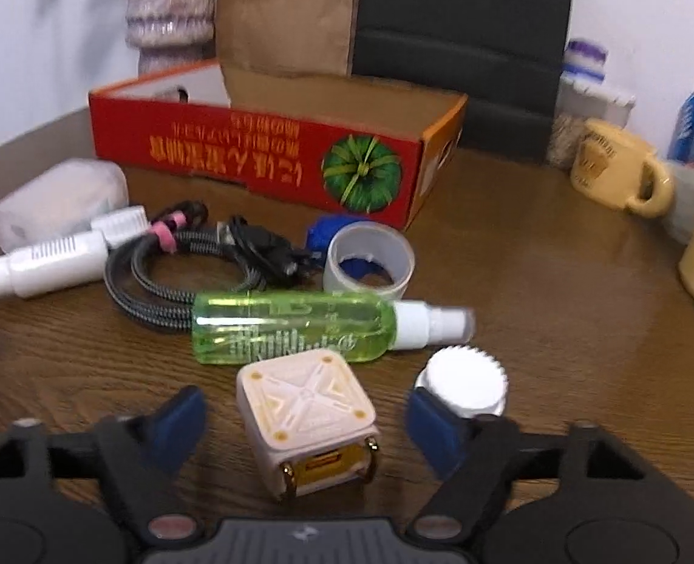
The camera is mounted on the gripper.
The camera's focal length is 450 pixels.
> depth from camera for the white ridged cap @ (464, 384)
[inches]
7.3 inches
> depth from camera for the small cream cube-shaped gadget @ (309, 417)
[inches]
5.6 inches
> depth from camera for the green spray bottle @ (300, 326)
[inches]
7.5 inches
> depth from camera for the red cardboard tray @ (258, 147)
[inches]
13.1 inches
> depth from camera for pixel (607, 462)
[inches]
3.0 inches
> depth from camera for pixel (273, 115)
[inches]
12.2 inches
